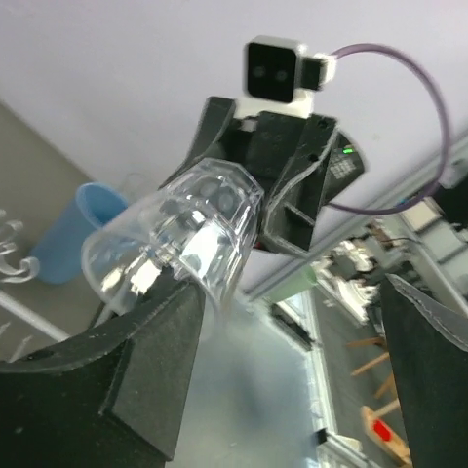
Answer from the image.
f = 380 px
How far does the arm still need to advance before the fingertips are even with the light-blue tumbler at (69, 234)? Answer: Approx. 20.9cm.
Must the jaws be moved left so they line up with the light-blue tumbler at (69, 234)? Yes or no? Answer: Yes
